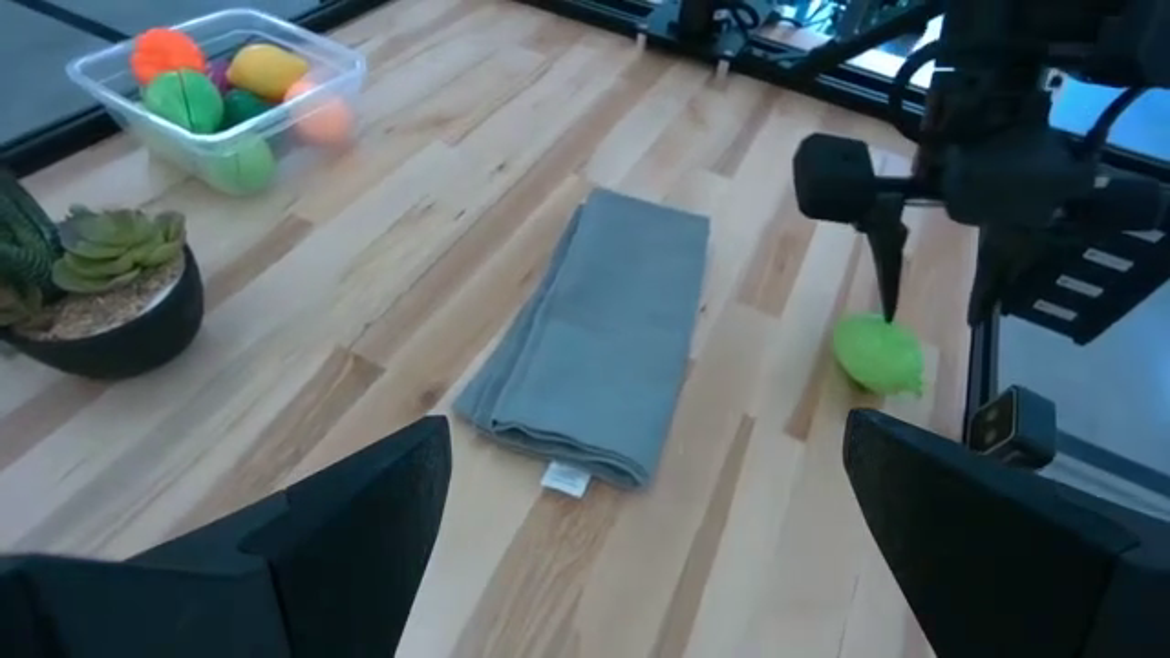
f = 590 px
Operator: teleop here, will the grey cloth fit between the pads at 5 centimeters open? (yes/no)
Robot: No.
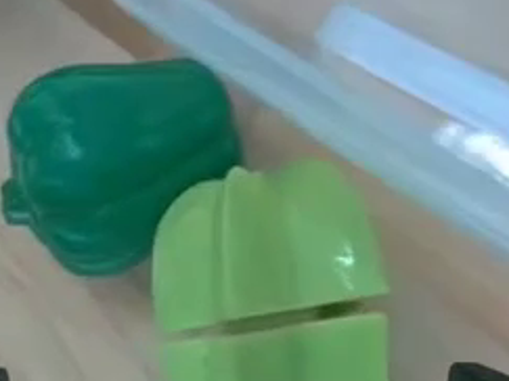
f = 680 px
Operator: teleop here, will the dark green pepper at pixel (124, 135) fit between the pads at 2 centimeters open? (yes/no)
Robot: No.
